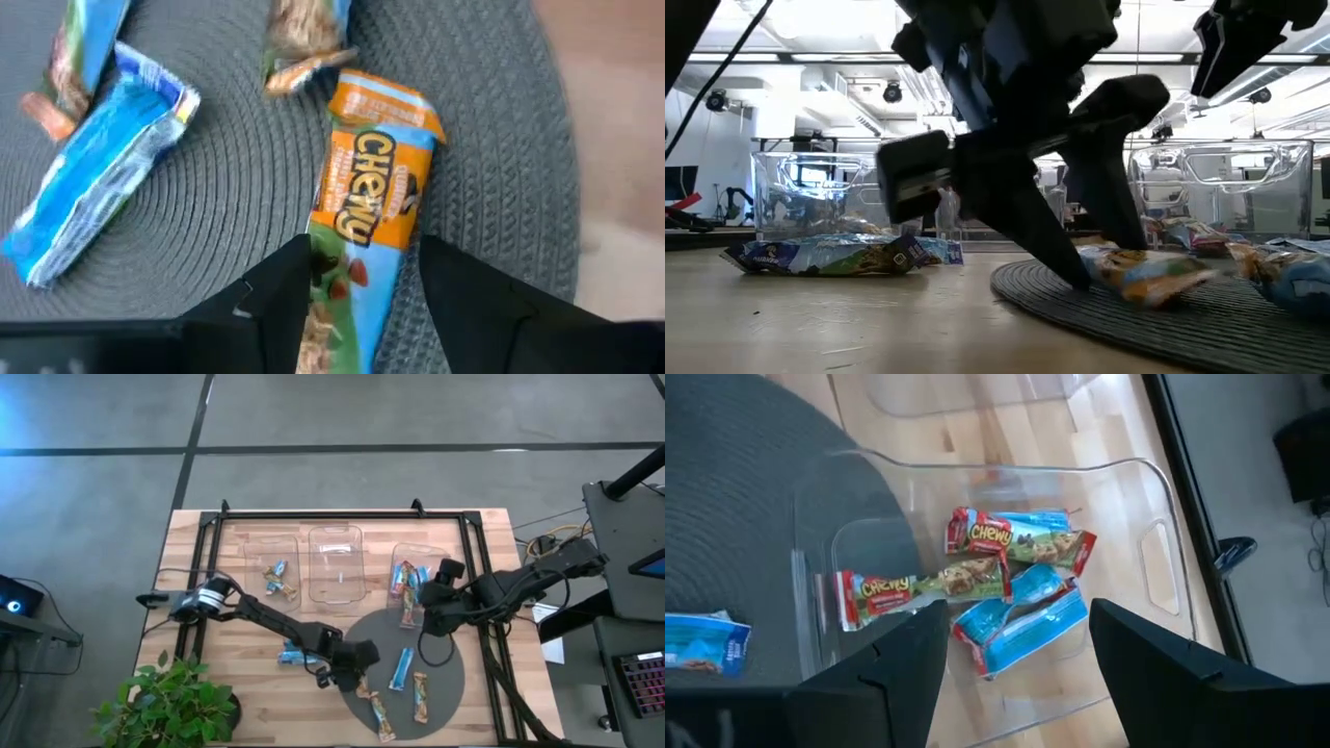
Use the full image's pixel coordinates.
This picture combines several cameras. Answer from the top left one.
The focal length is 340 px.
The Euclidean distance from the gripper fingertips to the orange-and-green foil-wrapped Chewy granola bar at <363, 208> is 1.5cm.
